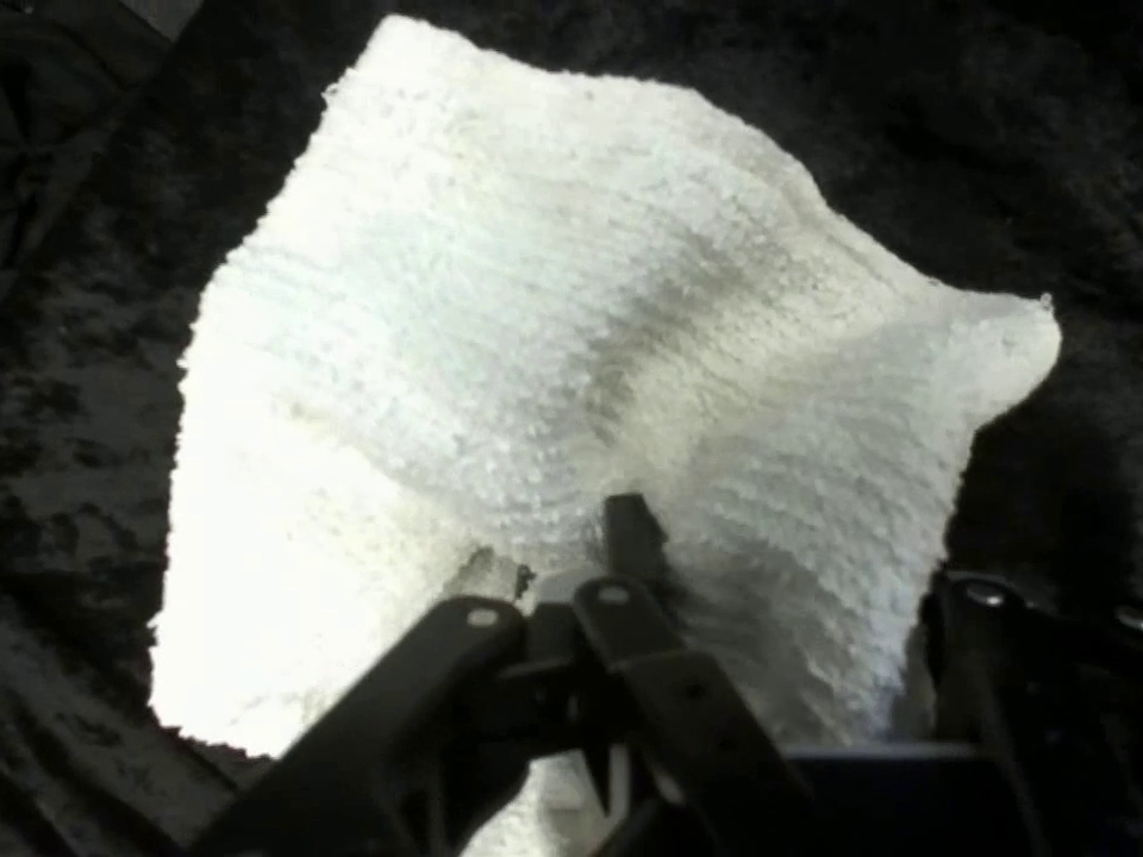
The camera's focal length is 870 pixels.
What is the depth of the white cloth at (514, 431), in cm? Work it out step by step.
Actual size ≈ 13.0 cm
Opposite edges: (187, 349), (943, 540)
Apparent size = √((943 − 187)² + (540 − 349)²) = 780 px
Depth = focal length × actual size ÷ apparent size = 870 × 13.0 ÷ 780 = 14.5 cm
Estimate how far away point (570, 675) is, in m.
0.117
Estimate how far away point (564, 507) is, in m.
0.151
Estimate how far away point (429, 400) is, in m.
0.147
